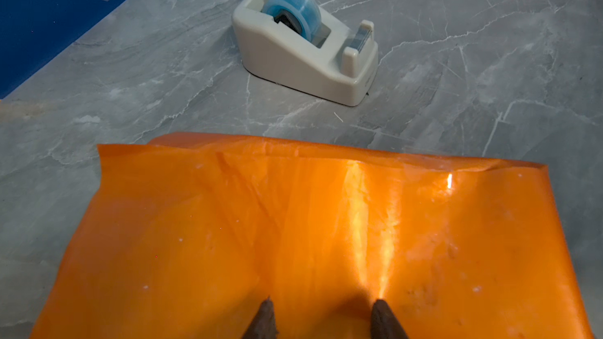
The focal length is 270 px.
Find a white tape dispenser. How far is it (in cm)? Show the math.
Location: (300, 49)
Edge pixels: (232, 16), (377, 63)
Size in pixels = sqrt((377 - 232)^2 + (63 - 16)^2) = 152 px
Physical size ≈ 11.9 cm
Distance = focal length * physical size / size in pixels = 270 * 11.9 / 152 = 21.1 cm
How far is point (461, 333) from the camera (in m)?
0.092
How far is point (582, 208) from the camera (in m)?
0.181
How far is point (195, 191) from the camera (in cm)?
11.9
